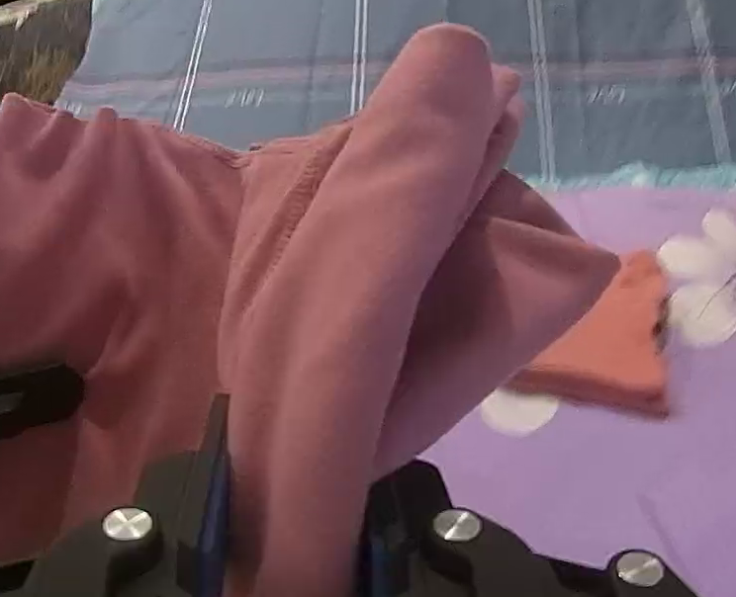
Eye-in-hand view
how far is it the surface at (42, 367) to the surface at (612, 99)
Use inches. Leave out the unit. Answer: 38.7
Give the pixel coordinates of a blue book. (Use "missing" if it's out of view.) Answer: missing
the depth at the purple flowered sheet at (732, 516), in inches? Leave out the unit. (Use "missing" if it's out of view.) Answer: 10.3
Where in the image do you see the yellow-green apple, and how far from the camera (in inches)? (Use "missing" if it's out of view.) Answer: missing
